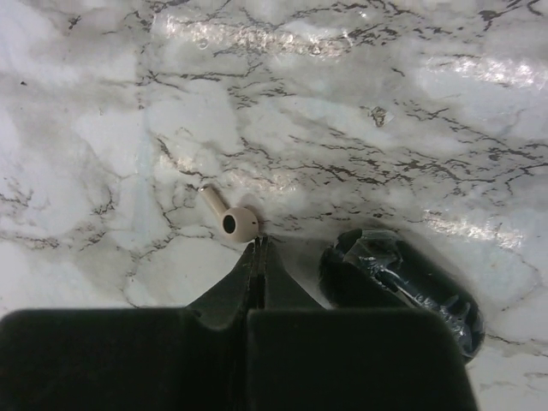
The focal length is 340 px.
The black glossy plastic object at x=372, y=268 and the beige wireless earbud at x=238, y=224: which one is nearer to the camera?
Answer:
the black glossy plastic object
